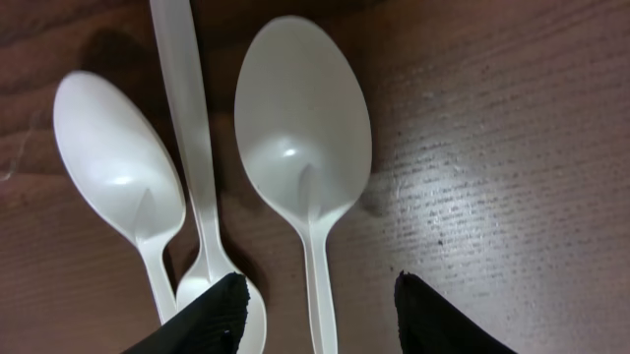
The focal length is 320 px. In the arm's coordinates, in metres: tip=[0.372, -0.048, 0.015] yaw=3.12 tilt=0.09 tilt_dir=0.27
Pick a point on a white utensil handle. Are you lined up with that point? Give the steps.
White utensil handle: pixel (318, 279)
Spot straight below the gripper: (318, 250)
Offset right in the picture: about -0.001 m
Offset up in the picture: about -0.018 m
Picture right, in the arm's axes = (cos(yaw), sin(yaw)) = (cos(3.12), sin(3.12)) = (-1.000, 0.022)
Picture up, in the arm's axes = (-sin(yaw), cos(yaw)) = (-0.022, -1.000)
Move = offset right * picture right + offset up * picture up = -0.001 * (-1.000, 0.022) + (-0.018) * (-0.022, -1.000) = (0.001, 0.018) m
Target = tip + move = (0.372, -0.048) + (0.001, 0.018) = (0.373, -0.030) m
Distance to move = sqrt(0.001^2 + 0.018^2) = 0.018 m
Lined up (within 0.02 m)? 0.018 < 0.02, so yes
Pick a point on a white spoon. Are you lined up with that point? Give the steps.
White spoon: pixel (300, 109)
Spot straight below the gripper: (318, 250)
Offset right in the picture: about -0.006 m
Offset up in the picture: about 0.050 m
Picture right, in the arm's axes = (cos(yaw), sin(yaw)) = (cos(3.12), sin(3.12)) = (-1.000, 0.022)
Picture up, in the arm's axes = (-sin(yaw), cos(yaw)) = (-0.022, -1.000)
Move = offset right * picture right + offset up * picture up = -0.006 * (-1.000, 0.022) + 0.050 * (-0.022, -1.000) = (0.005, -0.050) m
Target = tip + move = (0.372, -0.048) + (0.005, -0.050) = (0.377, -0.098) m
Distance to move = sqrt(0.005^2 + (-0.050)^2) = 0.050 m
Lined up (within 0.02 m)? 0.050 >= 0.02, so no
